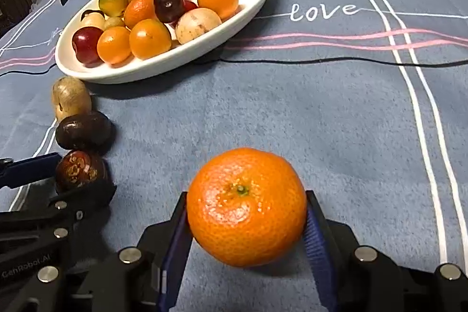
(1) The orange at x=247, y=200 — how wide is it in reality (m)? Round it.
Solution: The orange at x=247, y=200: about 0.04 metres.
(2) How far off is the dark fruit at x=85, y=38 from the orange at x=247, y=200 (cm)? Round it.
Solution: Best guess: 25 centimetres.
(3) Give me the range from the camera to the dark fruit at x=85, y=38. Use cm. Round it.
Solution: Its depth is about 25 centimetres.
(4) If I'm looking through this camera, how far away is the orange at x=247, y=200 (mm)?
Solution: I'd say 93 millimetres.
